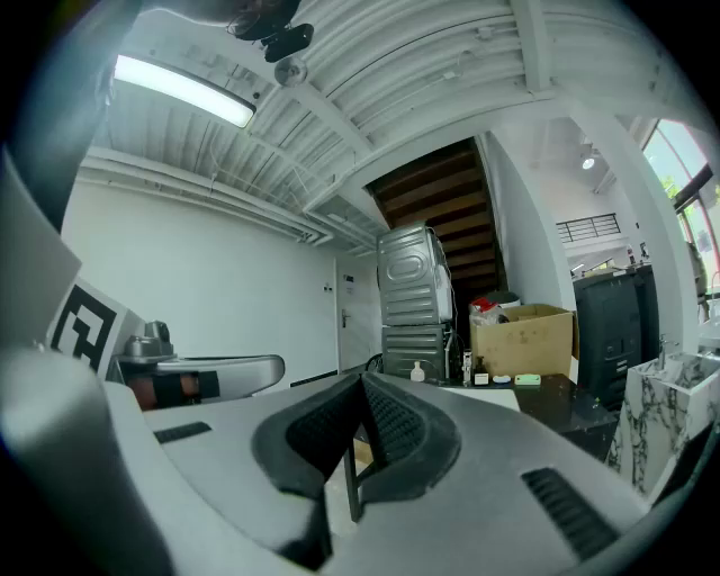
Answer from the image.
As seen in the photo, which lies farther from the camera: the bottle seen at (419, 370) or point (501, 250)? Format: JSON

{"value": "point (501, 250)"}

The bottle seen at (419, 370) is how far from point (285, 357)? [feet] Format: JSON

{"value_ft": 6}

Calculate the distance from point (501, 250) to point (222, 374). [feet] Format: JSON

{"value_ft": 10}

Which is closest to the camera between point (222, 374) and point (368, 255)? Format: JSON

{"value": "point (222, 374)"}

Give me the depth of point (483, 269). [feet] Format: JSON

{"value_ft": 7}

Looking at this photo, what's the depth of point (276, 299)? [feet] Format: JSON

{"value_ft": 7}

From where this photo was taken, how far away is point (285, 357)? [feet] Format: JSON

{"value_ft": 7}

